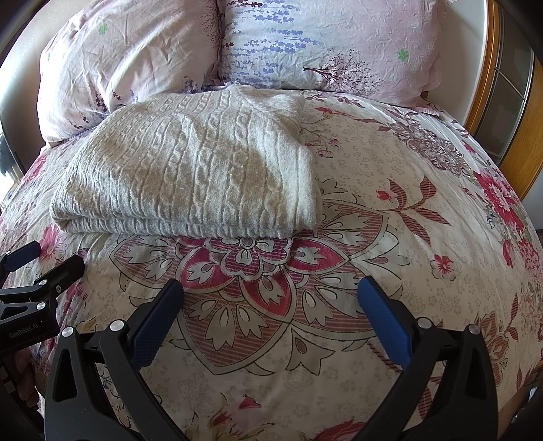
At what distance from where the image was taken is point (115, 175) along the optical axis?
106 millimetres

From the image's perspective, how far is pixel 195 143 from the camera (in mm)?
123

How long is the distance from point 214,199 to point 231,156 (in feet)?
0.094

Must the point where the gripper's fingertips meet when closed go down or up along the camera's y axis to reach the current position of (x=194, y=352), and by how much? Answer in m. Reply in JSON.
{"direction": "down", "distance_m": 0.031}

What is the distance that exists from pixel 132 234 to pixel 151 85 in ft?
0.918

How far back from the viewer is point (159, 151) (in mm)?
122

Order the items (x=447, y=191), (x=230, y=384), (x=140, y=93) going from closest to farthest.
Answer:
1. (x=230, y=384)
2. (x=447, y=191)
3. (x=140, y=93)

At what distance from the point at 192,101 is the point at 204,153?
99 mm

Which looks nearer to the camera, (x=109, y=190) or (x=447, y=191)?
(x=109, y=190)

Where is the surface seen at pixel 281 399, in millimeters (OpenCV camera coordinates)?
(5, 83, 70)

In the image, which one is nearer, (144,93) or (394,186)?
(394,186)

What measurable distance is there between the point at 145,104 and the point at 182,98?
1.83 inches

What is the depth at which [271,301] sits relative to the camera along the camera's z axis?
0.106 meters

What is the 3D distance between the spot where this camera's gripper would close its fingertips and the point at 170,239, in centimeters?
7.3

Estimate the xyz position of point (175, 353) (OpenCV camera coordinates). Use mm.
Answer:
(-50, 69, 84)

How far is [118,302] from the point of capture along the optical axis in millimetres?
98

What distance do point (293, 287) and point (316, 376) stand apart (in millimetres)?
51

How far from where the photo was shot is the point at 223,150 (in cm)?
12.0

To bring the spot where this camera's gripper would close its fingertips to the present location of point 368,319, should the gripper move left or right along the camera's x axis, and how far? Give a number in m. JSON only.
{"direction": "right", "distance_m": 0.048}

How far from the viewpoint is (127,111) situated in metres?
0.163

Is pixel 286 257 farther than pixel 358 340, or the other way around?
pixel 286 257

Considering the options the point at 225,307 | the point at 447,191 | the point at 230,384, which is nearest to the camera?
the point at 230,384

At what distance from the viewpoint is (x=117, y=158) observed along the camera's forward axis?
0.115 m

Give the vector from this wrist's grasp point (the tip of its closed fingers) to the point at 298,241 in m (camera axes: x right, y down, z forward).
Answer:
(0.016, -0.023, 0.000)

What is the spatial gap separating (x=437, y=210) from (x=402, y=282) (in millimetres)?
86

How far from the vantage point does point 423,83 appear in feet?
0.830

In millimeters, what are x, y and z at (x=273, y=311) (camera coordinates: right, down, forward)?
(1, 48, 102)
